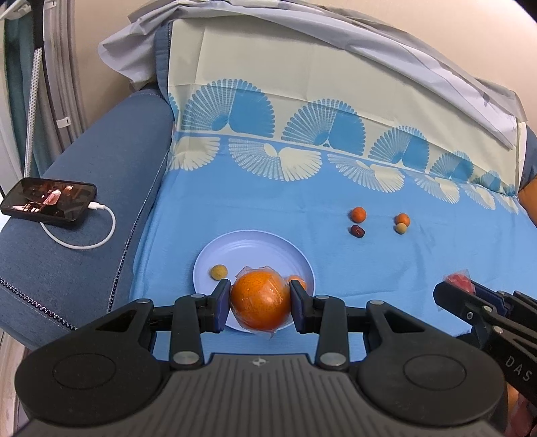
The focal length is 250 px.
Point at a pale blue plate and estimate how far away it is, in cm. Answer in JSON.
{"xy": [237, 249], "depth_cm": 44.7}
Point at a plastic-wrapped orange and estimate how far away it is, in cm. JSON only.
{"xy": [260, 299], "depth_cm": 12.4}
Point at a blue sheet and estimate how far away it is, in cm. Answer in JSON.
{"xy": [213, 199], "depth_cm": 54.9}
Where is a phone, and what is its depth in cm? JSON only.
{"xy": [47, 201], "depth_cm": 24.3}
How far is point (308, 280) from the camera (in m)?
0.408
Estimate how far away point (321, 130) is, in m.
0.701
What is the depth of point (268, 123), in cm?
67.7
